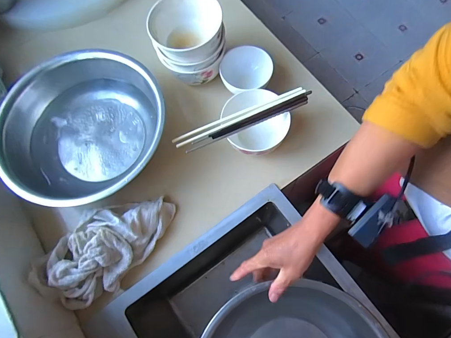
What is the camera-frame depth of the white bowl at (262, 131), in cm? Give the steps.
Edges: (220, 117), (291, 117)
Physical size parallel to the image plane: about 12.8 cm
Apparent size = 291 - 220 = 71 px
Focal length: about 270 px
Depth = focal length * physical size / apparent size = 270 * 12.8 / 71 = 48.7 cm
